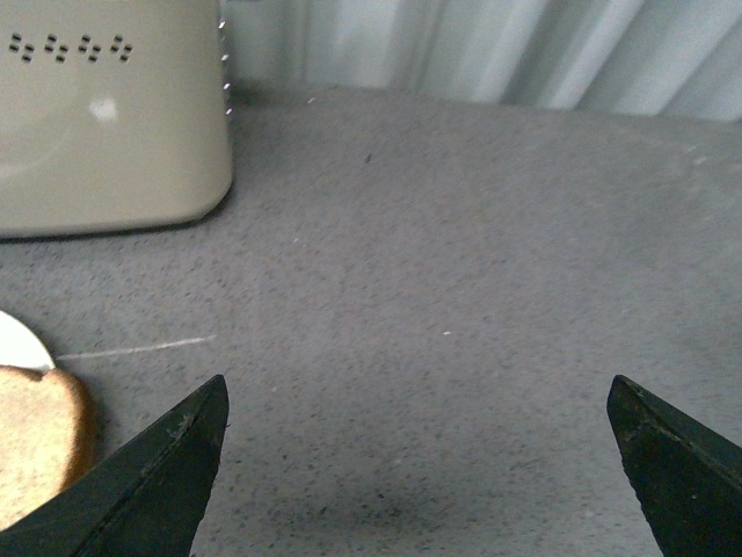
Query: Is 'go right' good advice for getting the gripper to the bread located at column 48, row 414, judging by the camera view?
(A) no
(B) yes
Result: A
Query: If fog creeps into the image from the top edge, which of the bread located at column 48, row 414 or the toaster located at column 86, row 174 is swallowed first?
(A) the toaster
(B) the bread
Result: A
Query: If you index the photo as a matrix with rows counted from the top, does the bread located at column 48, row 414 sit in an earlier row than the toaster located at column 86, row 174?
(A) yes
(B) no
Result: B
